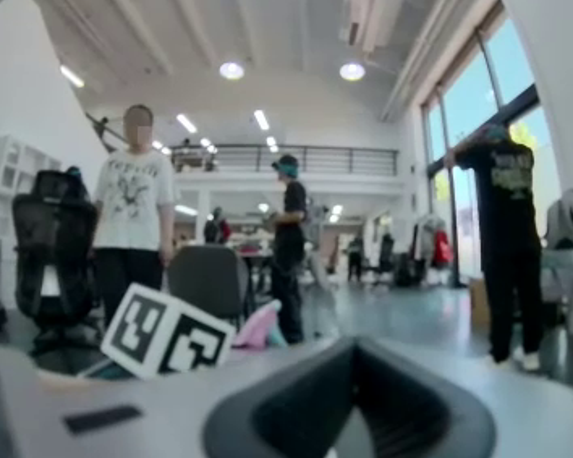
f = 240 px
Would the point at [554, 232] be more than 2 meters from the camera in this shot?
no

Would the point at [384, 88] be more than 4 meters from the camera in this shot?
yes

Would the point at [471, 67] be more than 6 meters from the camera in this shot?
no

Would the point at [395, 59] be more than 3 meters from the camera in this shot?
yes

Would the point at [337, 195] be more than 3 meters from the camera in this shot?
yes

Would the point at [266, 54] be more than 2 meters from the camera in this shot?
yes

